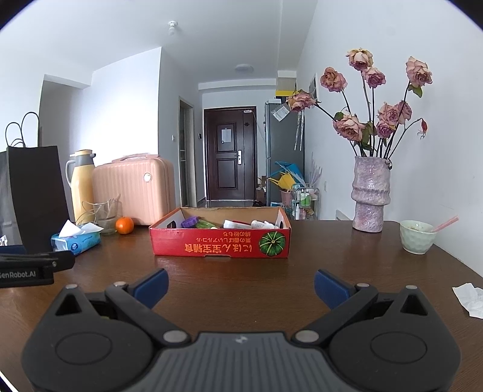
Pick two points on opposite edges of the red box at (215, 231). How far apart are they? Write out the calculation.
Actual span ≈ 32.3 cm
Endpoints: (149, 231), (291, 232)
Span in pixels = √((291 − 149)² + (232 − 231)²) = 142 px
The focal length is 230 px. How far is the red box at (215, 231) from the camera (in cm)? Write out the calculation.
Depth = focal length × actual span / span in pixels = 230 × 32.3 / 142 = 52.3 cm
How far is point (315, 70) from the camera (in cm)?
191.0
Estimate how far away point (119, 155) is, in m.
2.806
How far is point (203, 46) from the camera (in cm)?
253.6
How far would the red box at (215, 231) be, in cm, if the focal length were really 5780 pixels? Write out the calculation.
Depth = focal length × actual span / span in pixels = 5780 × 32.3 / 142 = 1314.7 cm
